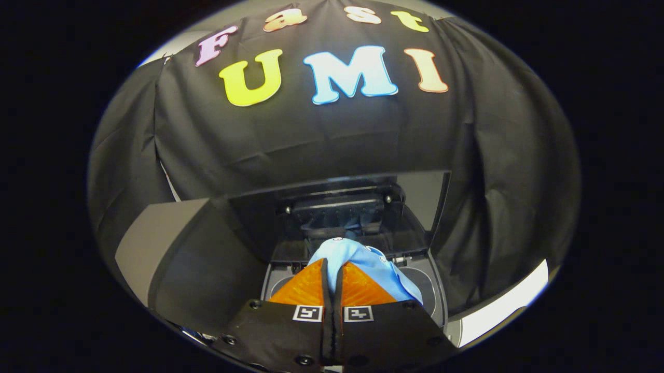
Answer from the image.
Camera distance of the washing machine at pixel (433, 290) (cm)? 22.6 centimeters
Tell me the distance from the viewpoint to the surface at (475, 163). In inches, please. 26.7 inches
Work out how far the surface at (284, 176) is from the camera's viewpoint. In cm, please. 81.4 centimeters
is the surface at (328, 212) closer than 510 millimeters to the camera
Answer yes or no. yes
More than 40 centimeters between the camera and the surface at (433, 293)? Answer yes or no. no
